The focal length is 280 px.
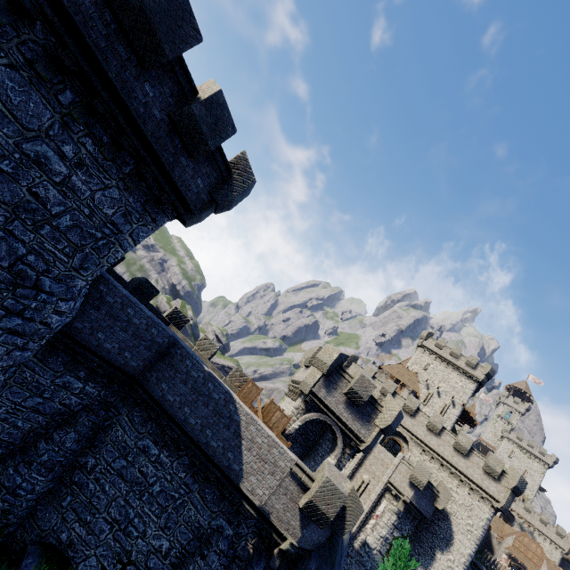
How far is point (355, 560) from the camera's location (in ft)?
82.7

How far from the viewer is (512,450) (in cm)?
7594

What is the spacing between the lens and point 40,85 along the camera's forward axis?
6734 millimetres

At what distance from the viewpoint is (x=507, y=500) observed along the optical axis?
2756 centimetres

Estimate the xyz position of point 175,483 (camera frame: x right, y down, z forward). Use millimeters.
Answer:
(-5105, 9197, 13227)

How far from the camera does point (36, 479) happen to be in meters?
11.6

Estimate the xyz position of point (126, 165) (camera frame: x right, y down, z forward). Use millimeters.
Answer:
(-4868, -3668, 8727)

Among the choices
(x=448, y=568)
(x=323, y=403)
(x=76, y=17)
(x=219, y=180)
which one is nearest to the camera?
(x=76, y=17)

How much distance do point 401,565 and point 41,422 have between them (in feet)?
49.1

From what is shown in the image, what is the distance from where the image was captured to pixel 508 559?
171 ft

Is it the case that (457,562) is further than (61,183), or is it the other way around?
(457,562)

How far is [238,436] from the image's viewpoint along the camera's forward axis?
1368 cm

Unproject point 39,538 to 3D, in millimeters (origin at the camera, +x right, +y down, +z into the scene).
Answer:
(-10351, 10690, 12023)

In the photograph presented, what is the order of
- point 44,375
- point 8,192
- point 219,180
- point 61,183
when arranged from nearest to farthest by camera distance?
point 8,192 → point 61,183 → point 219,180 → point 44,375

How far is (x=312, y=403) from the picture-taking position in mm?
19016

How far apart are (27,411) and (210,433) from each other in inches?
298

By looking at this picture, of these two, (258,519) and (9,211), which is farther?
(258,519)

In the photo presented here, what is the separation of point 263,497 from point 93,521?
292 inches

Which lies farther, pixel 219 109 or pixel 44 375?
pixel 44 375

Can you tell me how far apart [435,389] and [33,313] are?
5167 centimetres

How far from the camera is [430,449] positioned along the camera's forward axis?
3152 centimetres

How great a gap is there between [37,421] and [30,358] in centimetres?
302

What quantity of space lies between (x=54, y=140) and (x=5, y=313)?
4.99m
